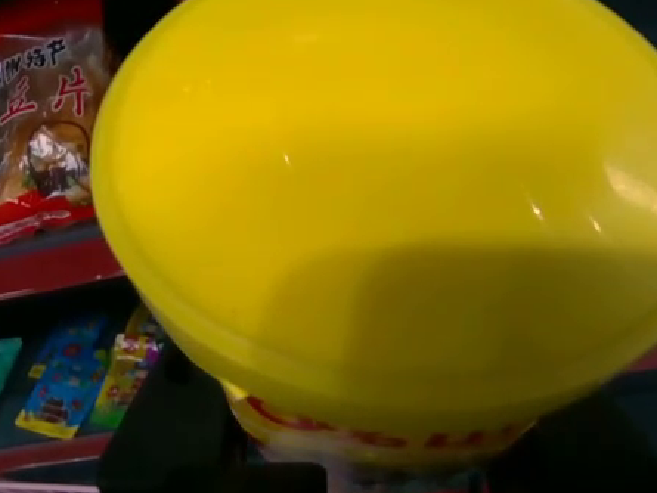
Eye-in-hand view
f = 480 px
which of the surface at (2, 132) and the surface at (70, 326) does the camera see from farther away
(A) the surface at (70, 326)
(B) the surface at (2, 132)
-> A
Report the point-to-point distance between the surface at (146, 323) and the surface at (67, 393).
(A) 249 mm
(B) 90 mm
(C) 177 mm
(D) 126 mm
-> C
Depth reading at the surface at (67, 393)?
(A) 2417 mm
(B) 1689 mm
(C) 1181 mm
(D) 825 mm
-> D
Can you tell me whether the surface at (34, 461) or the surface at (73, 133) is closer to the camera?
(A) the surface at (73, 133)
(B) the surface at (34, 461)
-> A
Camera distance of the surface at (146, 323)?
(A) 255 mm
(B) 472 mm
(C) 138 mm
(D) 873 mm
-> D
